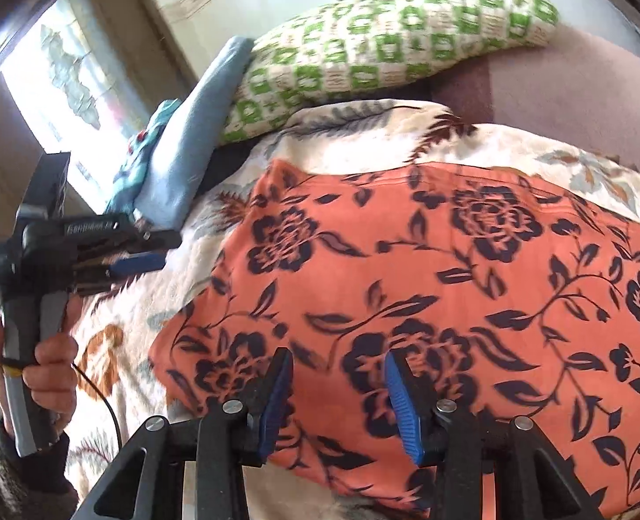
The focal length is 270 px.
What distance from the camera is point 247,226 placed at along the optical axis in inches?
9.80

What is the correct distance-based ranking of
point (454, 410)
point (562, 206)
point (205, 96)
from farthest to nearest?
point (205, 96)
point (562, 206)
point (454, 410)

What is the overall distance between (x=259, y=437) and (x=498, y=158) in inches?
13.94

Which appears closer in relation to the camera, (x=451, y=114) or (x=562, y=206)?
(x=562, y=206)

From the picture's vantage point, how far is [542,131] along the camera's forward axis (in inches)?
10.88

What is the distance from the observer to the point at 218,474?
0.153 ft

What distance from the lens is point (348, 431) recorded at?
0.121 metres

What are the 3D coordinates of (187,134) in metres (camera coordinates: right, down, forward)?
(-0.207, -0.198, 0.356)

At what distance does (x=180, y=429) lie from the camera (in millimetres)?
66

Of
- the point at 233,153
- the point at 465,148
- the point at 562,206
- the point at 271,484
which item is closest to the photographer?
the point at 271,484

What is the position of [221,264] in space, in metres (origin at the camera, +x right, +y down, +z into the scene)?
(-0.088, 0.003, 0.233)

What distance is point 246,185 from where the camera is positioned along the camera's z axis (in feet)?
1.224

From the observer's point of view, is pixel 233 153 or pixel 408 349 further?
pixel 233 153

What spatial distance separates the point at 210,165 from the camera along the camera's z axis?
0.413m

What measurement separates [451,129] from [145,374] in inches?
17.48

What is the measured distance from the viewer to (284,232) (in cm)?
24.0

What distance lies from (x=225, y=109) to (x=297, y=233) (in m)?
0.288

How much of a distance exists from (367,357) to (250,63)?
0.451 meters

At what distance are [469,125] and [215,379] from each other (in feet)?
1.354

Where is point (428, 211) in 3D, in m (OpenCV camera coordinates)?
(0.083, -0.039, 0.197)

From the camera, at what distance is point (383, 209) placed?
21.0 centimetres

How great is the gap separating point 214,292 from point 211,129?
0.288 m

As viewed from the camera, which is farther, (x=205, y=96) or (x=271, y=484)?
(x=205, y=96)
